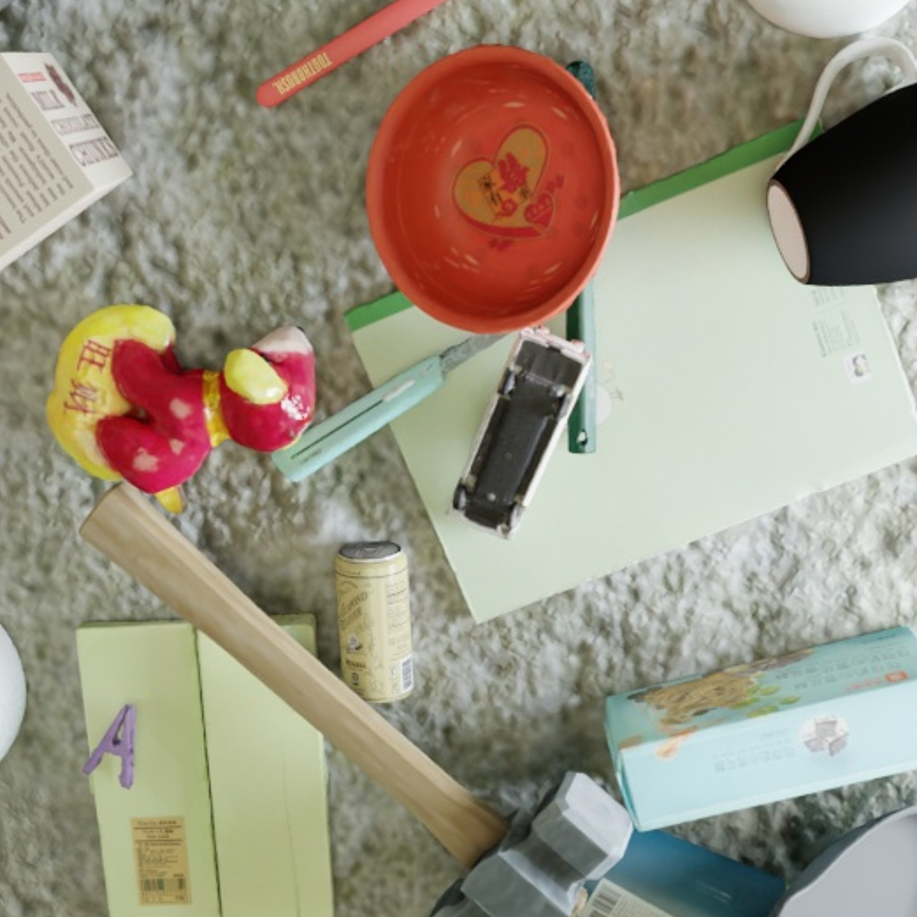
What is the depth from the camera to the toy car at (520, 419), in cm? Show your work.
Opposite edges: (559, 338), (480, 527)
True span across the view ~ 10.3 cm
Span in the image = sqrt((559 - 480)**2 + (527 - 338)**2) = 205 px
Focal length ~ 1610 px
Distance from the camera = focal length * true span / span in the image = 1610 * 10.3 / 205 = 80.9 cm
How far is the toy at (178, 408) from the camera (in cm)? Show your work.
Opposite edges: (47, 408), (315, 408)
True span across the view ~ 13.5 cm
Span in the image = 315 - 47 = 268 px
Distance from the camera = focal length * true span / span in the image = 1610 * 13.5 / 268 = 81.1 cm
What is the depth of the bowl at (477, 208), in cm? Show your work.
Opposite edges: (491, 45), (491, 333)
True span across the view ~ 13.7 cm
Span in the image = 333 - 45 = 288 px
Distance from the camera = focal length * true span / span in the image = 1610 * 13.7 / 288 = 76.6 cm
